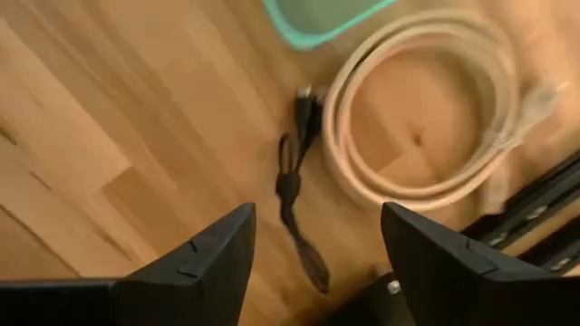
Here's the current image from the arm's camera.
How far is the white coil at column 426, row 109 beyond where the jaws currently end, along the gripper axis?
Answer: 4.9 inches
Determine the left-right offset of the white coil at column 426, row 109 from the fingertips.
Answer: right: 3.4 inches
